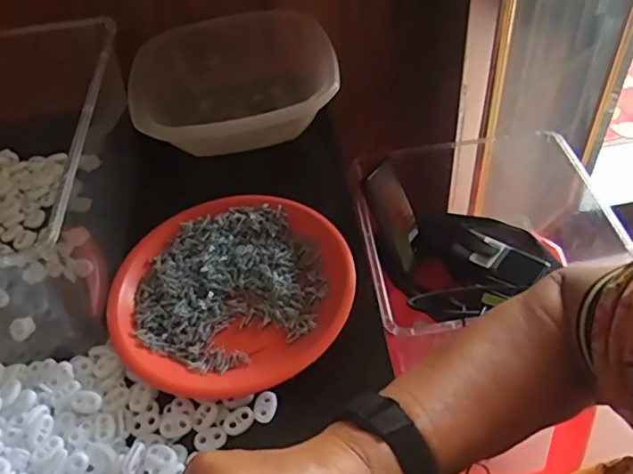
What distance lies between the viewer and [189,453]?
390 mm

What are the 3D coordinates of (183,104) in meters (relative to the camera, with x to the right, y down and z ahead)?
(-0.153, -0.152, 0.650)

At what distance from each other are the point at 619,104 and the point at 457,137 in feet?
3.848

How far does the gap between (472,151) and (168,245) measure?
1.600ft

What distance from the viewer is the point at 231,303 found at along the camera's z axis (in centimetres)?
46.7

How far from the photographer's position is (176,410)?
409 millimetres

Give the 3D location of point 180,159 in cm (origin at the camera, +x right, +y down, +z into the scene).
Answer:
(-14.6, -8.3, 60.8)

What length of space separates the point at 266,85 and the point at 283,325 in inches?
12.95

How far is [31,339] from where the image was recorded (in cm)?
45.3

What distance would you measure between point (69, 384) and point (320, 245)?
0.726 ft

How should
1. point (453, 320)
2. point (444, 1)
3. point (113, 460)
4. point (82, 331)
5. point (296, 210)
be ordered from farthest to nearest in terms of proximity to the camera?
point (444, 1) → point (453, 320) → point (296, 210) → point (82, 331) → point (113, 460)

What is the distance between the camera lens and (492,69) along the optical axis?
2.489 feet

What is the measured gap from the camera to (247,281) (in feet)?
1.555

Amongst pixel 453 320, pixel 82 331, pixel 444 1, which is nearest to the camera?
pixel 82 331

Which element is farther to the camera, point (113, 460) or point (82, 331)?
point (82, 331)

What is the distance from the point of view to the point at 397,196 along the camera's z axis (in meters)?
0.817

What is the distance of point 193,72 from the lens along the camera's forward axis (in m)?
0.644

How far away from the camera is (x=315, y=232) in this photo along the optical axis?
0.489 meters

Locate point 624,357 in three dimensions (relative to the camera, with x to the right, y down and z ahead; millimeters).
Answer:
(161, 63, 297)

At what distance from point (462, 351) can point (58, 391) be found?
0.949 feet

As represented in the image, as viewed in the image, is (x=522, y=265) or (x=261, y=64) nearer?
(x=261, y=64)

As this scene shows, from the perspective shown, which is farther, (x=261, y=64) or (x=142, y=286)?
(x=261, y=64)

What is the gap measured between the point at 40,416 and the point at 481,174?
0.658 meters
